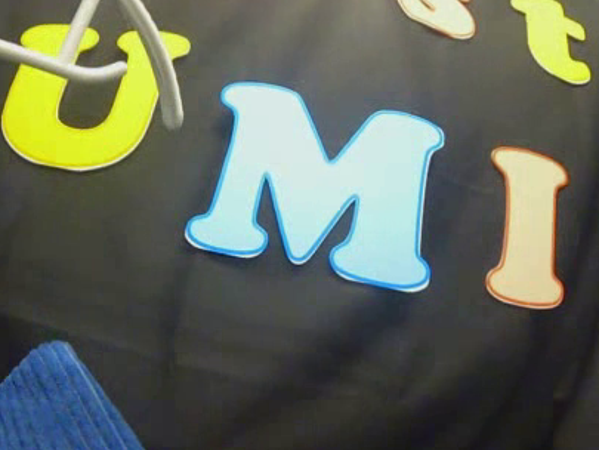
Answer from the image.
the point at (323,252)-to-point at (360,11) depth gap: 122 mm
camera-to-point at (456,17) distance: 818 mm
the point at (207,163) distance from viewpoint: 661 mm
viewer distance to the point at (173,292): 606 mm
